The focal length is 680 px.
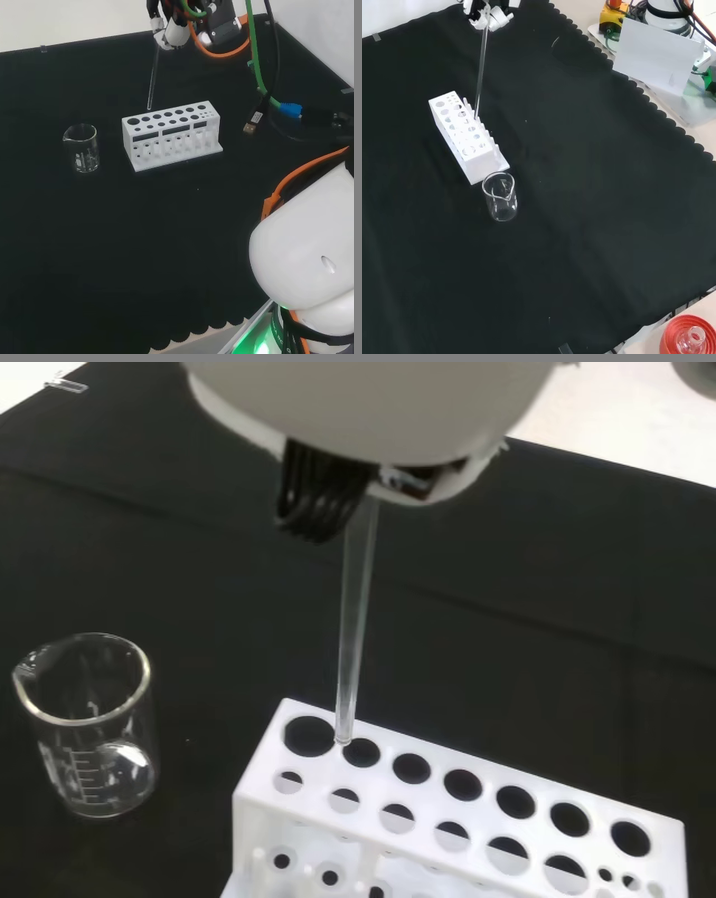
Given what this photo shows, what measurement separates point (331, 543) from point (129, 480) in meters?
0.22

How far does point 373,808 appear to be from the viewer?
0.36m

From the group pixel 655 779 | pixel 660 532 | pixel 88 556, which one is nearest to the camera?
pixel 655 779

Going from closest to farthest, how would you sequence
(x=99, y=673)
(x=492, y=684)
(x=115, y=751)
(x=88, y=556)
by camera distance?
(x=115, y=751)
(x=99, y=673)
(x=492, y=684)
(x=88, y=556)

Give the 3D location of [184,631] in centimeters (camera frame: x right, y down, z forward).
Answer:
(-14.1, 0.1, 55.0)

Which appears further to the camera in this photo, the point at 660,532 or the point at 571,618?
the point at 660,532

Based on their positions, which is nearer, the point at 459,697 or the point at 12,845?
the point at 12,845

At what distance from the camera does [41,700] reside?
0.39 metres

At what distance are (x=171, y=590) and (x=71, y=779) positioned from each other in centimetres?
22.2

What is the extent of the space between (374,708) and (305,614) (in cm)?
11.5

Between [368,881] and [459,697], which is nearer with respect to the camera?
[368,881]

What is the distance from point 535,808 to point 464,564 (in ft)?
1.07

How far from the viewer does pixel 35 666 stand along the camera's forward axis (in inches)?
15.44

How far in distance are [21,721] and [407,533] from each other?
1.267ft

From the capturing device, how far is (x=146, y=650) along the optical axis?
1.739 ft

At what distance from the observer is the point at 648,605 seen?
64.6cm

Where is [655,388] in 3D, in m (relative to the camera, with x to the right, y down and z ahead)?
(0.437, -0.363, 1.027)

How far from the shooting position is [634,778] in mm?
495

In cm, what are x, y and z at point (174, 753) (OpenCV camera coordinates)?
(-12.7, 8.3, 46.5)

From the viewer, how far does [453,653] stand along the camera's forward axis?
1.862 ft

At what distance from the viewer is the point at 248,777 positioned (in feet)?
1.18

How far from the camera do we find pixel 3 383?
2.674 ft

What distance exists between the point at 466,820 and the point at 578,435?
0.67 m
